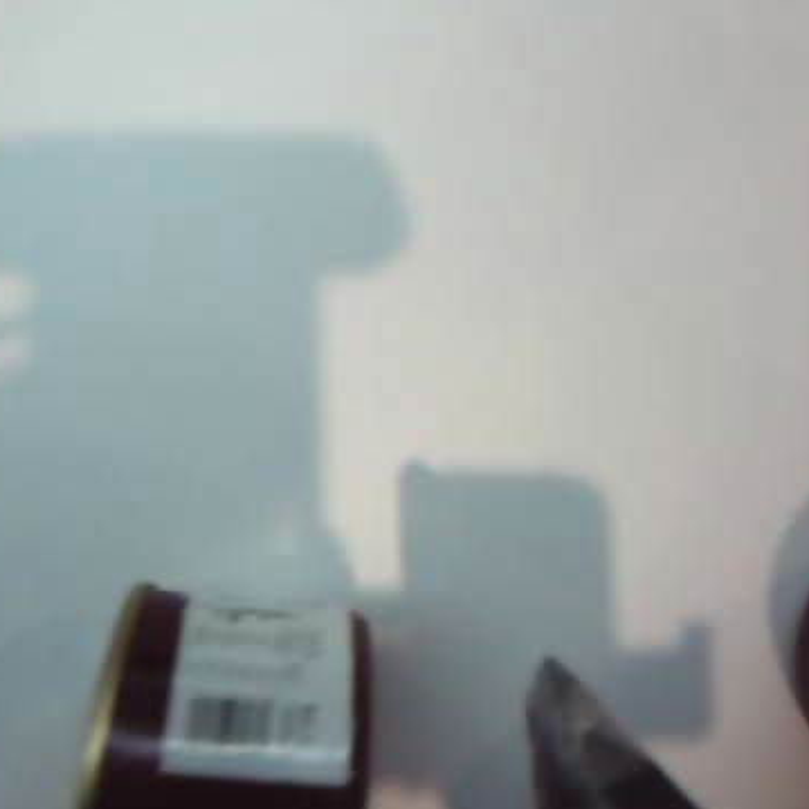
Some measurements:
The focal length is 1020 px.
is it lined up with the can at (234,702) within 10mm or not
A. Yes
B. No
Answer:
B
How far must the end effector move forward until its tips are level with the can at (234,702)?
A. 6mm
B. 3mm
C. 27mm
D. 12mm
Answer:
C
